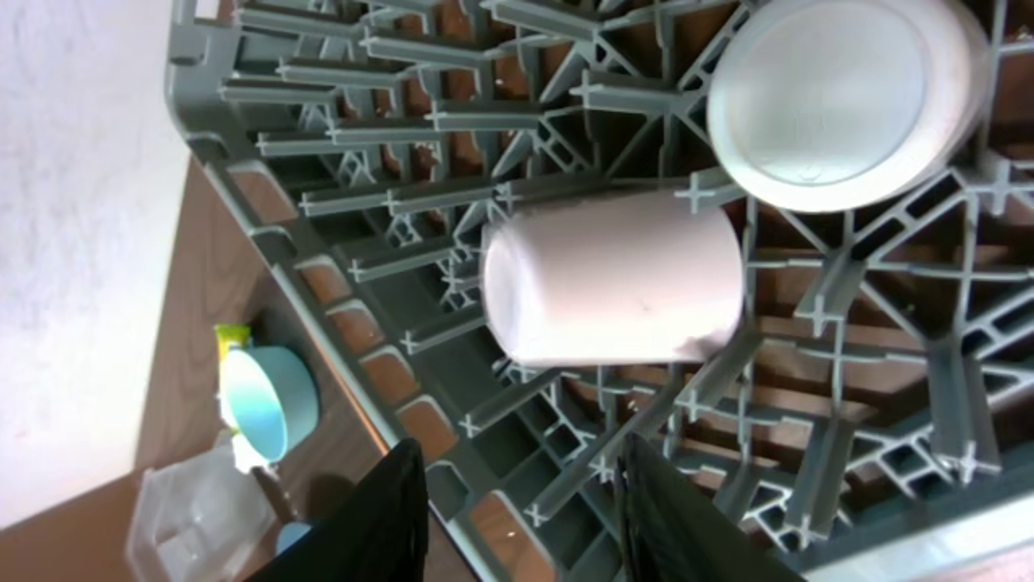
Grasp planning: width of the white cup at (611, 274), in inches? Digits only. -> 2.5
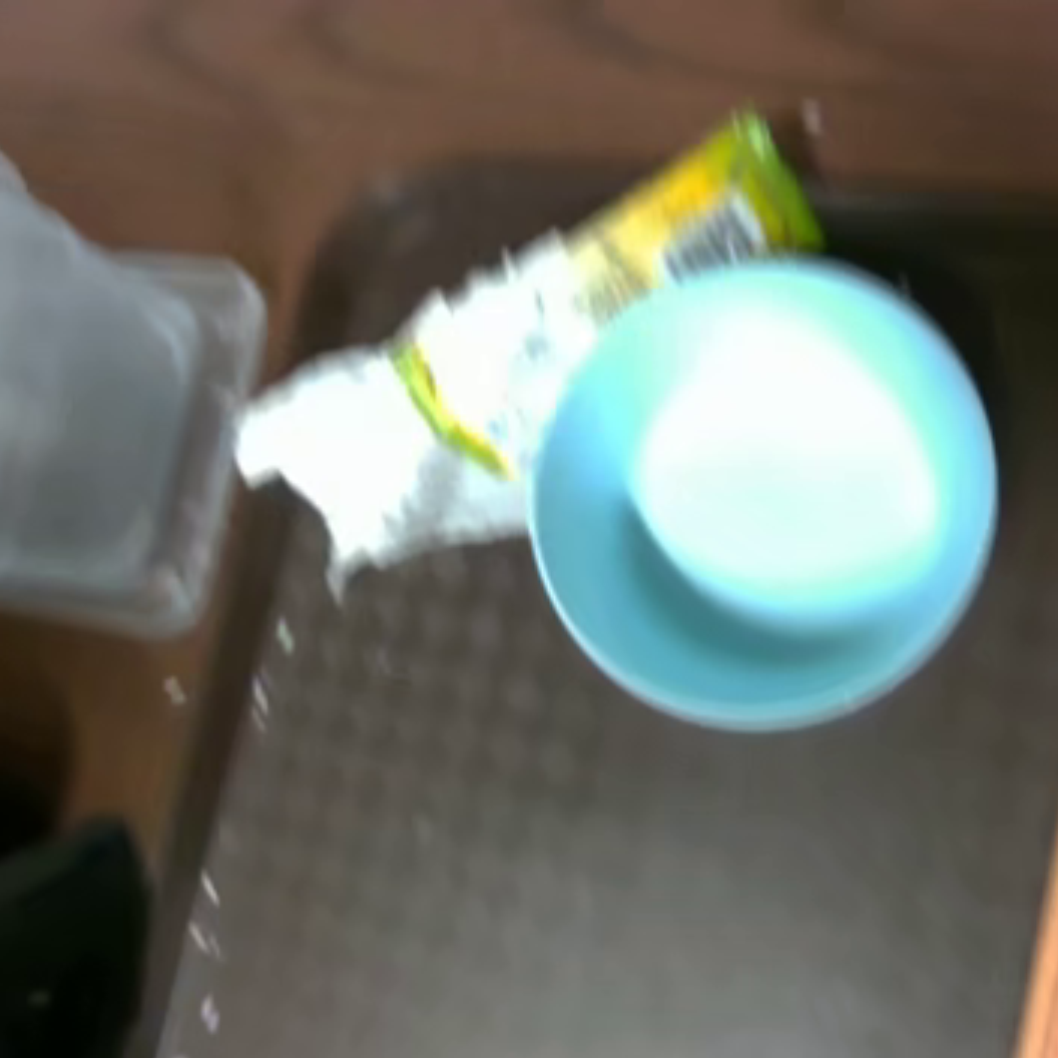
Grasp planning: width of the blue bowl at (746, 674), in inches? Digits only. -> 4.7
